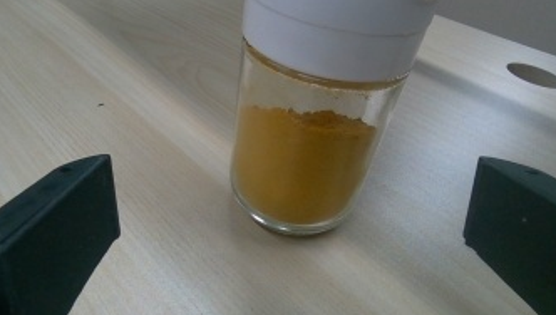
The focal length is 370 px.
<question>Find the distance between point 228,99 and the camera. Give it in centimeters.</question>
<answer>25.0 cm</answer>
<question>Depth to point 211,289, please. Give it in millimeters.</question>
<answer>147 mm</answer>
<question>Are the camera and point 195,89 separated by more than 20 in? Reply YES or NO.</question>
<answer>NO</answer>
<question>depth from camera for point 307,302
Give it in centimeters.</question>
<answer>14.9 cm</answer>
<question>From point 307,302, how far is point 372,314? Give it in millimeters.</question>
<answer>26 mm</answer>
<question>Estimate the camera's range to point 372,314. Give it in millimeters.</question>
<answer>150 mm</answer>
